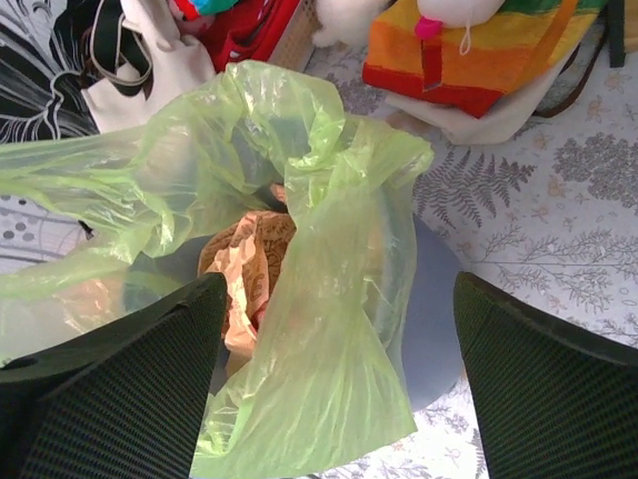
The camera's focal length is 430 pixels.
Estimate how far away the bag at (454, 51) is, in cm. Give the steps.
Actual size ~ 28.3 cm
Endpoints: (365, 80), (604, 4)
Size in pixels = sqrt((604 - 365)**2 + (80 - 4)**2) = 251 px
Depth = focal length * actual size / size in pixels = 430 * 28.3 / 251 = 48.5 cm
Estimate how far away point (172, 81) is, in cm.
62.9
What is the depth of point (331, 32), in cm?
64.4
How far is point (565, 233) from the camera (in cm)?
44.8
